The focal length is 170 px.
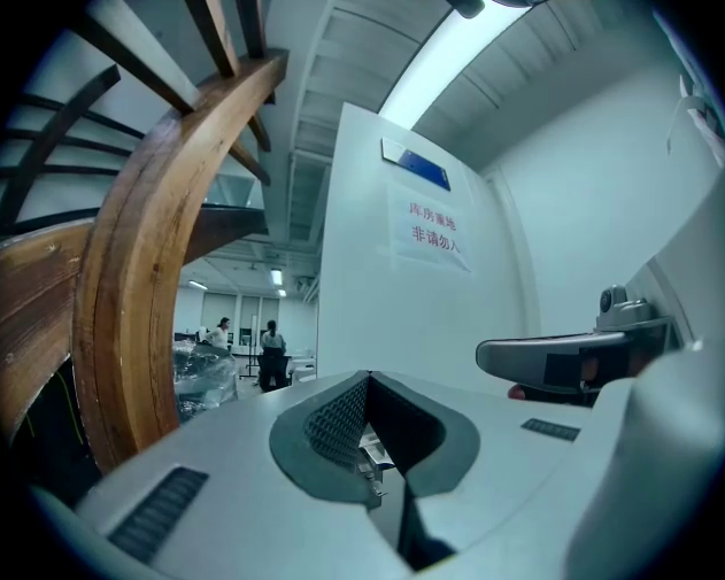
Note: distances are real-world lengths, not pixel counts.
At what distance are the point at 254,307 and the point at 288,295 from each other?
0.698 metres

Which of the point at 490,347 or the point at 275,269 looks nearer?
the point at 490,347

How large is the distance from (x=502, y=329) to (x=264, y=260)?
3.161m

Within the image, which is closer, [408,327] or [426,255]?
[408,327]

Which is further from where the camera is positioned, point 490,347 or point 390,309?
point 390,309

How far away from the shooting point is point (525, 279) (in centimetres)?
60.6

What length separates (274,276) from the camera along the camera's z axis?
2.871m

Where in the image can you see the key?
[377,490]

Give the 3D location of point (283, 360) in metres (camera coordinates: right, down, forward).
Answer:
(-1.329, 1.176, 2.666)

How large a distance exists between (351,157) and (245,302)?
338.4 centimetres

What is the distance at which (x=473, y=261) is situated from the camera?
492 millimetres

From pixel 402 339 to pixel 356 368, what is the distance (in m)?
0.110

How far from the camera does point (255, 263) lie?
2747 mm

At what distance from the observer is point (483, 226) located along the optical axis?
1.857 ft

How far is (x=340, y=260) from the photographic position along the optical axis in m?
0.320

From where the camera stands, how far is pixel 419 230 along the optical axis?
417mm

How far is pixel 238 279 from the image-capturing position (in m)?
2.783

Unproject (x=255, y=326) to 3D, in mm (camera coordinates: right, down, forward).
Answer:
(-1974, 682, 2903)
